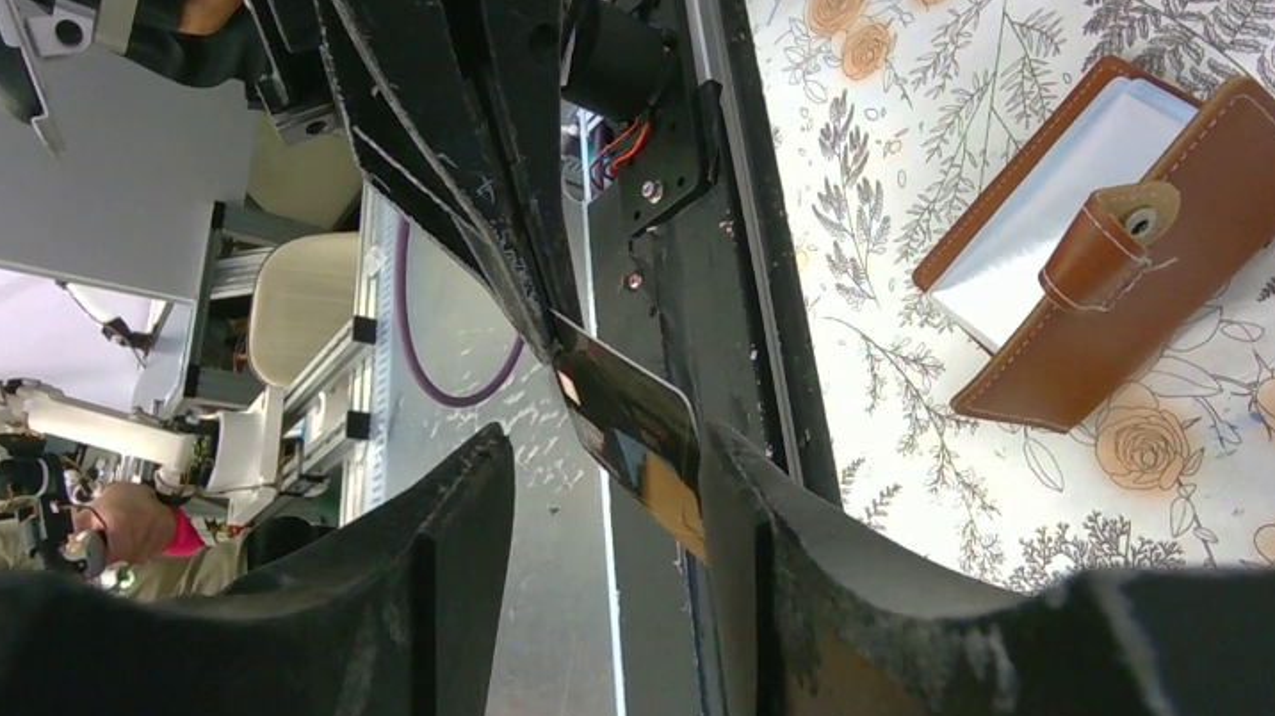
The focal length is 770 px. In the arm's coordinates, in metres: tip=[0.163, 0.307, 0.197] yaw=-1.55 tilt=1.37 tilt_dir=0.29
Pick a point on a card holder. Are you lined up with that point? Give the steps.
Card holder: pixel (1250, 193)
Going straight down, the gripper lands at: (1059, 510)
Offset right in the picture ≈ 0.080 m
Offset up in the picture ≈ 0.074 m
Picture right, in the arm's axes = (cos(yaw), sin(yaw)) = (cos(-1.55), sin(-1.55)) = (0.021, -1.000)
Picture up, in the arm's axes = (-sin(yaw), cos(yaw)) = (1.000, 0.021)
Move = offset right × picture right + offset up × picture up = 0.080 × (0.021, -1.000) + 0.074 × (1.000, 0.021) = (0.076, -0.078) m
New position = tip + move = (0.163, 0.307) + (0.076, -0.078) = (0.239, 0.229) m
Length of the move = √(0.076² + (-0.078)²) = 0.109 m
Lined up (within 0.02 m)? 0.109 ≥ 0.02, so no
